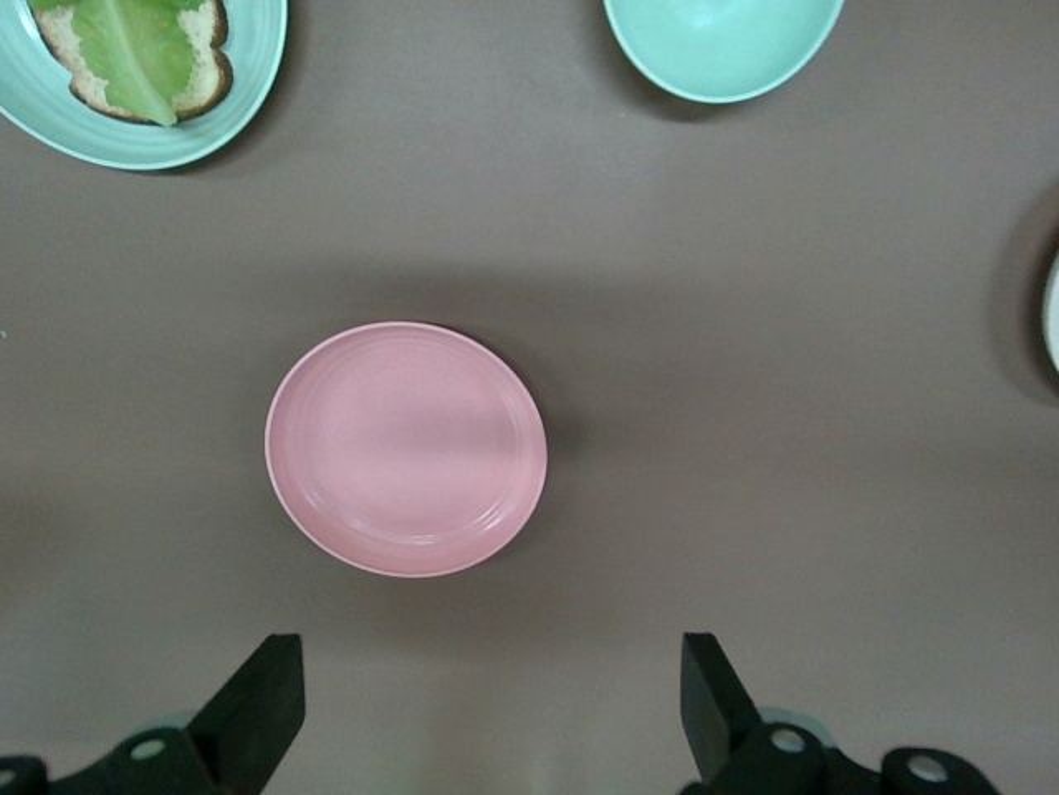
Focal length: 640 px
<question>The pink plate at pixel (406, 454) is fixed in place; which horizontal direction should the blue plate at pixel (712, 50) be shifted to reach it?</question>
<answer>left</answer>
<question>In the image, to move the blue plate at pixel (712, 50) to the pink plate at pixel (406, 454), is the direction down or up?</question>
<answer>down</answer>
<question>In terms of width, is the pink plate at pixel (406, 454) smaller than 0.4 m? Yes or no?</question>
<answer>yes</answer>
